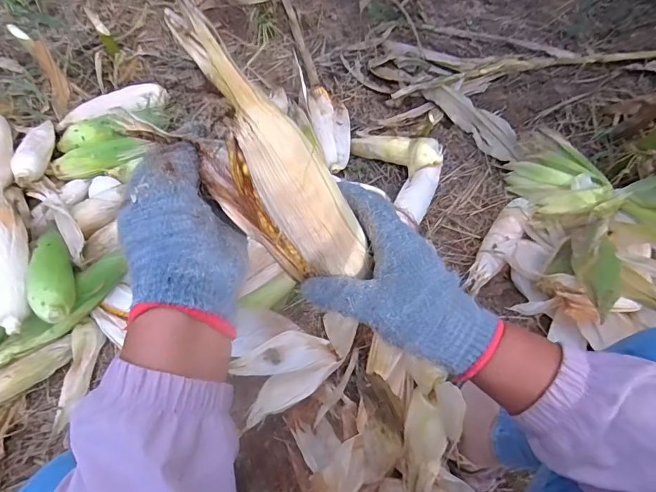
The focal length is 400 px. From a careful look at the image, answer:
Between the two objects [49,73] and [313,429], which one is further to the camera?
[49,73]

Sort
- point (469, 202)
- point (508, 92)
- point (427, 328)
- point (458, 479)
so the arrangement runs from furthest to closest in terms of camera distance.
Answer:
point (508, 92), point (469, 202), point (458, 479), point (427, 328)

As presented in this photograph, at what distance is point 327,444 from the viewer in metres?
0.700

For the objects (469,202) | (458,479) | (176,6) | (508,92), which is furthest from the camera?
(176,6)

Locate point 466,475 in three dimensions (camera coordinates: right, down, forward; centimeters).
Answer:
(22.0, 36.7, 65.4)

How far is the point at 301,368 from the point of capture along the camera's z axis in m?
0.707

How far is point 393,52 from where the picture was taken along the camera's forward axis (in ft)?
3.762

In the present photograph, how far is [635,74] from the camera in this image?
1169 millimetres

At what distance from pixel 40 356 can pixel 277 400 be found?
434 mm

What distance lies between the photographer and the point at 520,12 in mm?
1286

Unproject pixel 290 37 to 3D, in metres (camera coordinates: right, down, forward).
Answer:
(-0.110, -0.601, 1.162)

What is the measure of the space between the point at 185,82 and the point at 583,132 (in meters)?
1.032

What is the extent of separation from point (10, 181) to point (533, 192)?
1.109 m

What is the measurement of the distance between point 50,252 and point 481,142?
37.45 inches

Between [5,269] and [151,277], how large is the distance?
0.639 metres

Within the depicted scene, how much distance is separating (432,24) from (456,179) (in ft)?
1.843

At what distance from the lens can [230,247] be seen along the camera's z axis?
273 mm

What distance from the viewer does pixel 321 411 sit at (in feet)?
2.357

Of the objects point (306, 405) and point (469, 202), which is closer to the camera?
point (306, 405)

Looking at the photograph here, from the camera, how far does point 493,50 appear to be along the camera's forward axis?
1184mm

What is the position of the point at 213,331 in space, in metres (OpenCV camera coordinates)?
(-0.072, 0.053, 0.249)

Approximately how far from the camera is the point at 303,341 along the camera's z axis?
72.2cm

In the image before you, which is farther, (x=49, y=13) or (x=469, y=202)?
(x=49, y=13)
